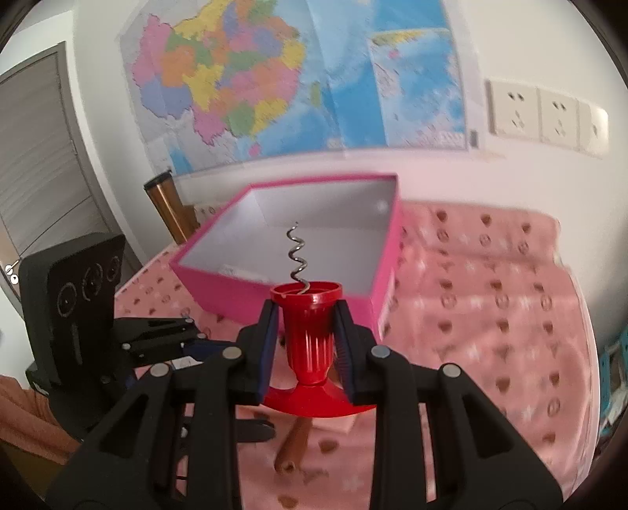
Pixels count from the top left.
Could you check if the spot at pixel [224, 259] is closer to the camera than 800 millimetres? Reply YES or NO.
YES
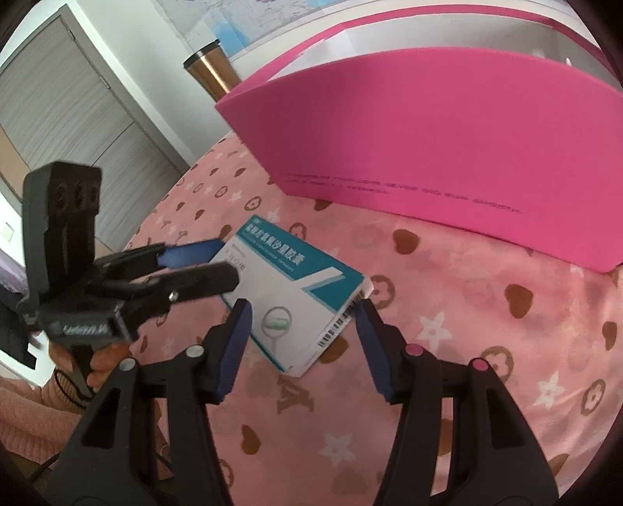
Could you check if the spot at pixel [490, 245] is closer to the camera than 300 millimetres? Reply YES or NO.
YES
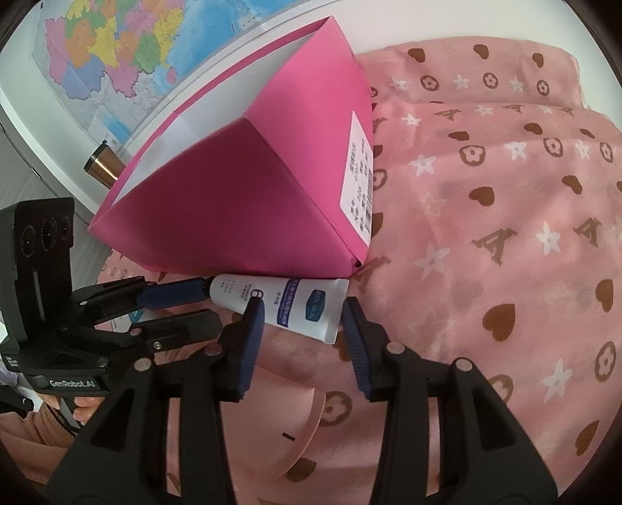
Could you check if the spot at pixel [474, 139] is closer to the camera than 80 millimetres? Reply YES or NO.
NO
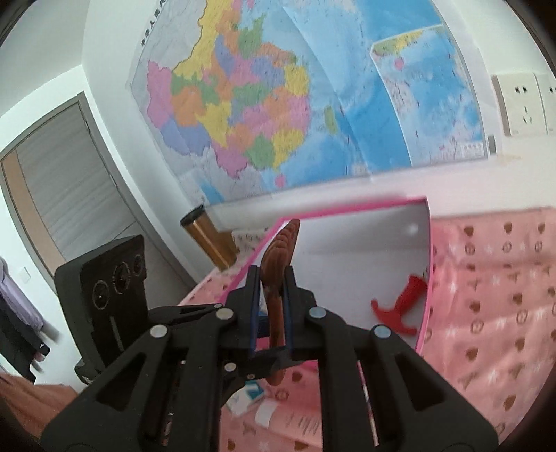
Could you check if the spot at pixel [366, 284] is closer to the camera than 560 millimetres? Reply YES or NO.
YES
